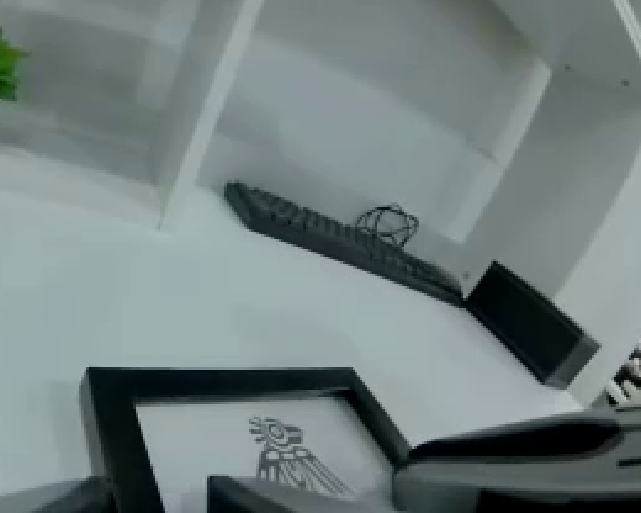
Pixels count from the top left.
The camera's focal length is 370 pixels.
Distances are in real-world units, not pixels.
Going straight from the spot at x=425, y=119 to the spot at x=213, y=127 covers 55 cm.
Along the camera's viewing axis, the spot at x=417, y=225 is 79 cm out.
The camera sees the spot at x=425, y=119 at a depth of 73 cm.
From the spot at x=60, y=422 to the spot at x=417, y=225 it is 75 cm.
